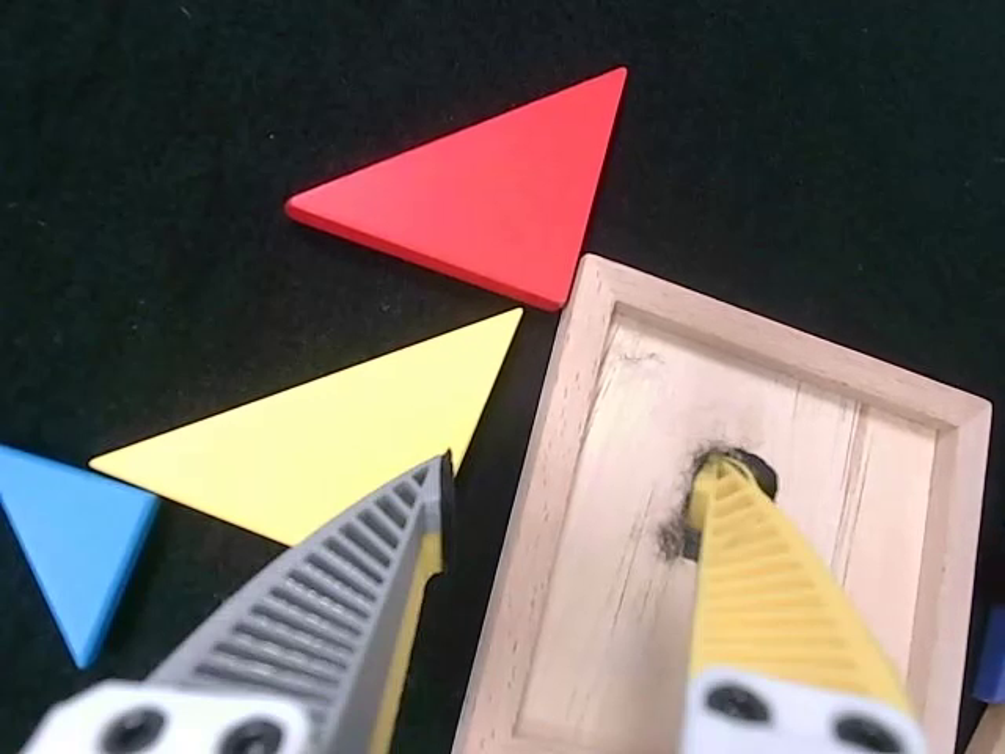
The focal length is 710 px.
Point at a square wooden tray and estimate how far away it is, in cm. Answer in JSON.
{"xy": [665, 373], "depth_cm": 17.4}
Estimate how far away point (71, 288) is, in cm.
15.1
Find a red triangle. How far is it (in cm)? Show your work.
Position in the image: (482, 204)
Opposite edges: (453, 134), (518, 299)
Size in pixels = √((518 - 453)² + (299 - 134)²) = 177 px
True size ≈ 4.1 cm
Depth = focal length · true size / size in pixels = 710 · 4.1 / 177 = 16.4 cm
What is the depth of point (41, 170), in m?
0.154
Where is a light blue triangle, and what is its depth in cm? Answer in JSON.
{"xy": [82, 522], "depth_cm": 13.6}
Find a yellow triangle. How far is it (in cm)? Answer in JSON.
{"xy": [277, 464], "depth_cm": 14.7}
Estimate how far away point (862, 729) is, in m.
0.074
